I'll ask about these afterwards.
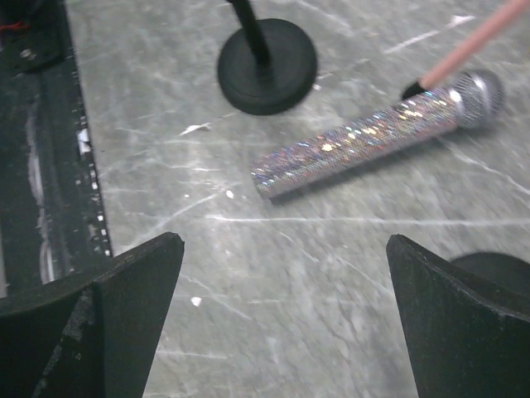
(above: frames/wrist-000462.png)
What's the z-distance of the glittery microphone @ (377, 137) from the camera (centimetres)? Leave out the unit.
30.6
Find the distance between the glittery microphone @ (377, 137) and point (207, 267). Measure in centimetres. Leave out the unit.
19.9
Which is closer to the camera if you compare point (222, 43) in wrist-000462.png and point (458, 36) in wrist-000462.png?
point (458, 36) in wrist-000462.png
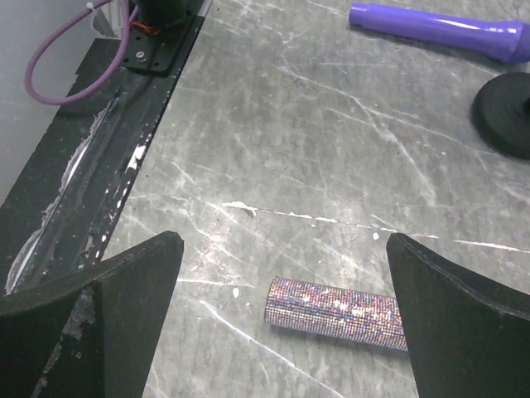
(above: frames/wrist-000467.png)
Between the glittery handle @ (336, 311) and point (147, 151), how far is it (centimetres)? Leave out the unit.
26.6
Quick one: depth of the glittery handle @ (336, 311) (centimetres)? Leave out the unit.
27.8
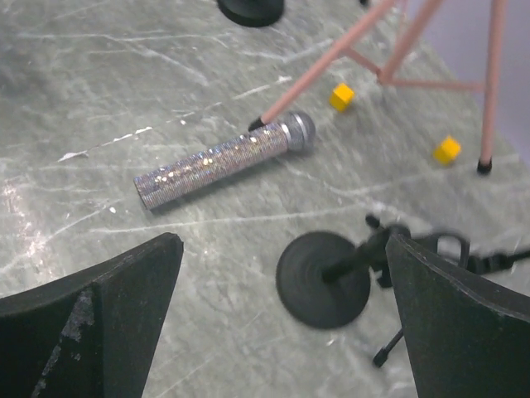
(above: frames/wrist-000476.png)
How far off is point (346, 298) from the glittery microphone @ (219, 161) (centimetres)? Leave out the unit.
21.6
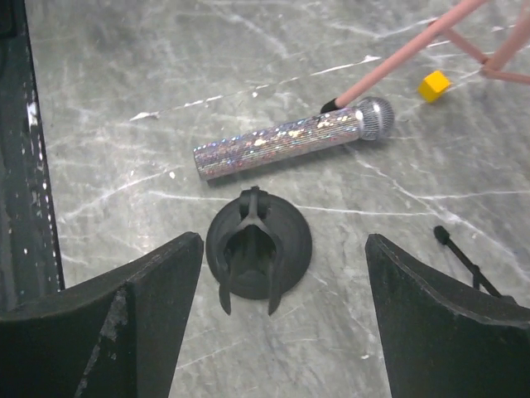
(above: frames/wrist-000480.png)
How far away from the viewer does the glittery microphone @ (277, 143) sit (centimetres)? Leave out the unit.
39.5
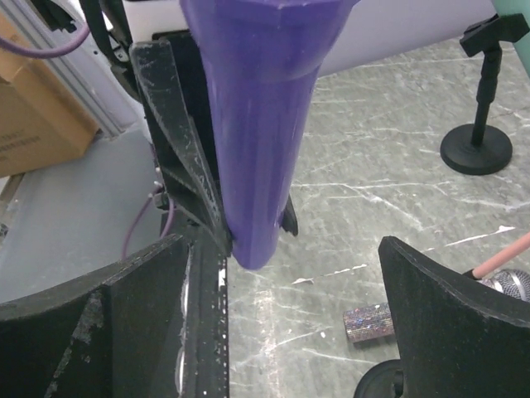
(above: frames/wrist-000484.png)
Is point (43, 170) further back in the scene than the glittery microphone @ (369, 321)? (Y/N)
Y.
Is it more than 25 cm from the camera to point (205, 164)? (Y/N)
N.
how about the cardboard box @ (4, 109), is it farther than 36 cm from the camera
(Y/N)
Y.
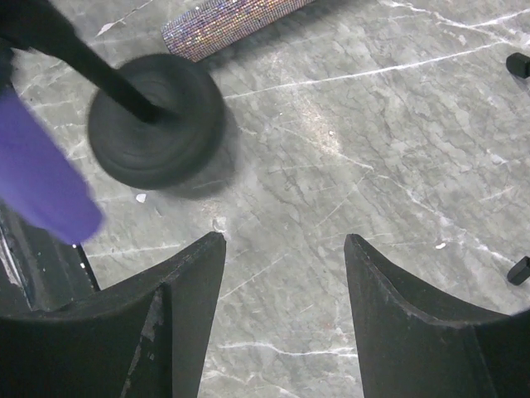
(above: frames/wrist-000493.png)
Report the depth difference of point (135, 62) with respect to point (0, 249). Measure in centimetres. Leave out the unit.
-5.8
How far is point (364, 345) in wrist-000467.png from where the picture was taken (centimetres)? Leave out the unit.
30.0
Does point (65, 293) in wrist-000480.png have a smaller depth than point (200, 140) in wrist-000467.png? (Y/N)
Y.
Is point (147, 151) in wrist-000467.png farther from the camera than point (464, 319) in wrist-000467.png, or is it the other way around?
point (147, 151) in wrist-000467.png
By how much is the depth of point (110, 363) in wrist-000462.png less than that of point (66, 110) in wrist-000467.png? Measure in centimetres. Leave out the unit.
33.5
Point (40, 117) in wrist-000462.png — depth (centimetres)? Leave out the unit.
44.2
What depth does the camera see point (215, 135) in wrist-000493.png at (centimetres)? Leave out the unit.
29.5
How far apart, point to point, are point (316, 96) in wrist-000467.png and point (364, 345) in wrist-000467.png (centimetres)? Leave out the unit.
27.9
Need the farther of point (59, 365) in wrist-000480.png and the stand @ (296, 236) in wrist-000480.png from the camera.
stand @ (296, 236) in wrist-000480.png
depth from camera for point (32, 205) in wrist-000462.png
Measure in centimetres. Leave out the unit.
41.1
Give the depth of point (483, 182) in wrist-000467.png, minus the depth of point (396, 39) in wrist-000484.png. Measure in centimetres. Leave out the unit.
-46.7
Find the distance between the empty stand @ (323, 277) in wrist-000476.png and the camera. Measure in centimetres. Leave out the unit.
40.9
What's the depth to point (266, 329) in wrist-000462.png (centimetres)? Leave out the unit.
32.4
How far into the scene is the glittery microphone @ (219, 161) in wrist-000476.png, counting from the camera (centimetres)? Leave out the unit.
42.9
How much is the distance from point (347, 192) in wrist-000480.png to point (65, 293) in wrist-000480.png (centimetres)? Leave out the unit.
35.7
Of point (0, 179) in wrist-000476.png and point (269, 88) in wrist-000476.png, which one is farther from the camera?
point (269, 88) in wrist-000476.png
